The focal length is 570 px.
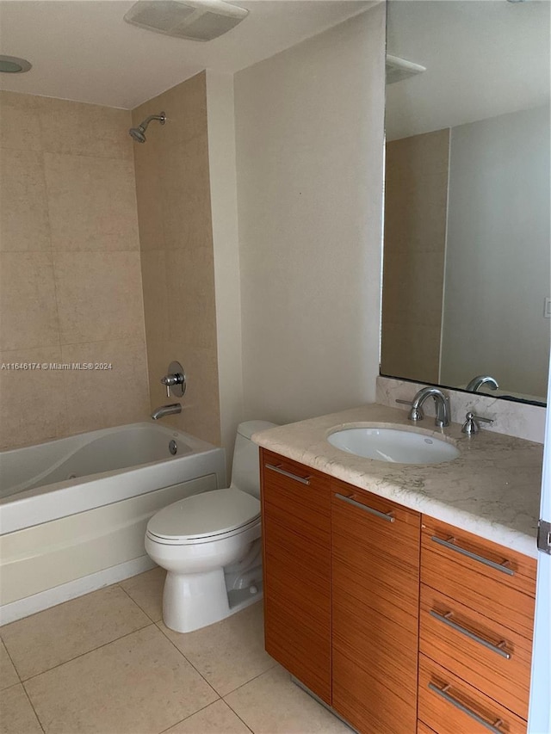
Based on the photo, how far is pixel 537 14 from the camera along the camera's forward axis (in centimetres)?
158

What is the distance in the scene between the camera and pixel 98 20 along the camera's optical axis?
2062 mm

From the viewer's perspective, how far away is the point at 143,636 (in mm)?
2250

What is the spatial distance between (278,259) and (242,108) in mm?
766

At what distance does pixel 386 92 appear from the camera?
2020mm

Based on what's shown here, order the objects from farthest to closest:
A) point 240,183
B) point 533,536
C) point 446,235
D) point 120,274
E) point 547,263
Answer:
point 120,274 → point 240,183 → point 446,235 → point 547,263 → point 533,536

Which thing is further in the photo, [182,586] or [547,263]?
[182,586]

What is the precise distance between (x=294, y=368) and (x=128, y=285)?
4.42 feet

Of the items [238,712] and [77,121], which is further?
[77,121]

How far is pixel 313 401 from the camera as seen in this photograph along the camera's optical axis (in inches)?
99.7

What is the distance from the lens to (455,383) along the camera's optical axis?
192 centimetres

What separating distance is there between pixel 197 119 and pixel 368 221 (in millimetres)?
1163

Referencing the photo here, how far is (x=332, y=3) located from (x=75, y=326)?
2.12m

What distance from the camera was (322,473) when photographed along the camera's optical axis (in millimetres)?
1626

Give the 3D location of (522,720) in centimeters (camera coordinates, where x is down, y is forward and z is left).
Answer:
(73, 118, -51)

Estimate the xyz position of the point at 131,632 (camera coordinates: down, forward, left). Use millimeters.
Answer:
(1065, 2277, 579)

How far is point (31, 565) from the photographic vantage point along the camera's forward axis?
239 cm

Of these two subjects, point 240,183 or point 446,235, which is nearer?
point 446,235

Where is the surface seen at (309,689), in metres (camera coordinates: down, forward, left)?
(1.05, 1.84, -0.11)

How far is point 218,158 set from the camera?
275 centimetres

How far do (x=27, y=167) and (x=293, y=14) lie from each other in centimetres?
168

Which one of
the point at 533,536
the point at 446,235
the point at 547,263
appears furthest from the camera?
the point at 446,235

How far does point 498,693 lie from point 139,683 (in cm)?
129
